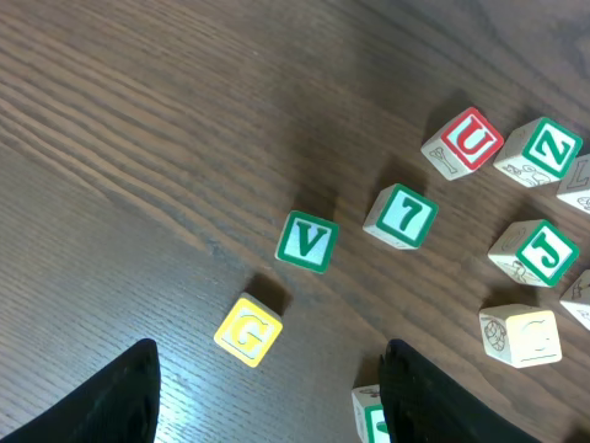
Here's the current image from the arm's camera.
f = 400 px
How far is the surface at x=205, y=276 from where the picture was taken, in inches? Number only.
10.1
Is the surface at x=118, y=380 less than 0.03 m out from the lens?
No
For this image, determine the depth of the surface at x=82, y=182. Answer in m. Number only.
0.253
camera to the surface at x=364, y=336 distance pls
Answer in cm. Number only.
26.3
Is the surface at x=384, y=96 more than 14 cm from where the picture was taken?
Yes
